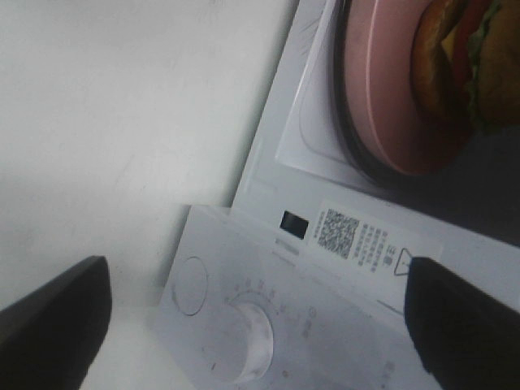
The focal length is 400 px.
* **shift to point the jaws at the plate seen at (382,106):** Right by 10.0 centimeters, up by 1.2 centimeters
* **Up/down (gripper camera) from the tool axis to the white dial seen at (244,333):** Down
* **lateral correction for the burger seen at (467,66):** Right
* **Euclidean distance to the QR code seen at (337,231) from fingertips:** 8.5 centimeters
